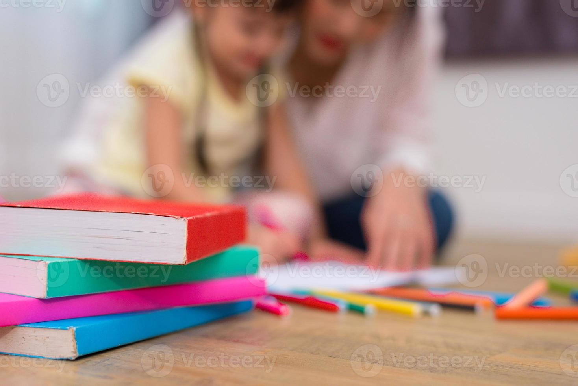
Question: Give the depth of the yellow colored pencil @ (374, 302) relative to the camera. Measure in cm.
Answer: 78.7

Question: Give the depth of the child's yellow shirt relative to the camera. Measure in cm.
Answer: 107.5

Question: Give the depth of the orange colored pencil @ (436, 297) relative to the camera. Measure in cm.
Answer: 80.8

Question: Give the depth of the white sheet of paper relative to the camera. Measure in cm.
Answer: 87.5

